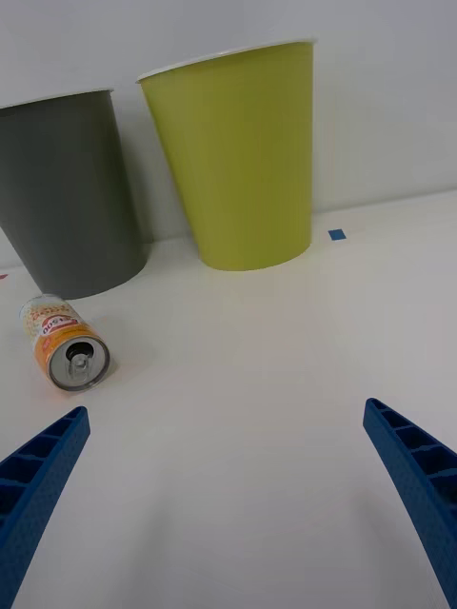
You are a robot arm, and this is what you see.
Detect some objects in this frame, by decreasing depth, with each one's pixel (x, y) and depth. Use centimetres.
dark gray bin: [67, 210]; 43.4 cm
yellow-green bin: [234, 128]; 37.7 cm
orange soda can: [69, 351]; 30.6 cm

